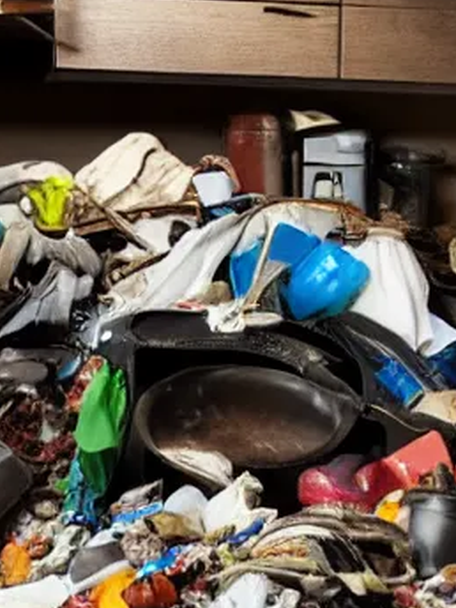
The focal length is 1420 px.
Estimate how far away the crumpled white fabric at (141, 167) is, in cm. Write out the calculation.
Edges: (108, 147), (174, 204)
Real span ≈ 22.9 cm
Span in pixels = √((174 − 108)² + (204 − 147)²) = 87 px
Depth = focal length × real span ÷ span in pixels = 1420 × 22.9 ÷ 87 = 373.8 cm
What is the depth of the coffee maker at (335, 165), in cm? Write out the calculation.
Edges: (361, 129), (362, 209)
Real span ≈ 22.4 cm
Span in pixels = √((362 − 361)² + (209 − 129)²) = 80 px
Depth = focal length × real span ÷ span in pixels = 1420 × 22.4 ÷ 80 = 397.6 cm
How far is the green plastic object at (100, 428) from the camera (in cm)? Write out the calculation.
Edges: (117, 367), (93, 494)
Real span ≈ 27.4 cm
Span in pixels = √((117 − 93)² + (494 − 367)²) = 129 px
Depth = focal length × real span ÷ span in pixels = 1420 × 27.4 ÷ 129 = 301.6 cm
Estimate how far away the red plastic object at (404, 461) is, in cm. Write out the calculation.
Edges: (355, 481), (449, 451)
Real span ≈ 20.8 cm
Span in pixels = √((449 − 355)² + (481 − 451)²) = 99 px
Depth = focal length × real span ÷ span in pixels = 1420 × 20.8 ÷ 99 = 298.3 cm
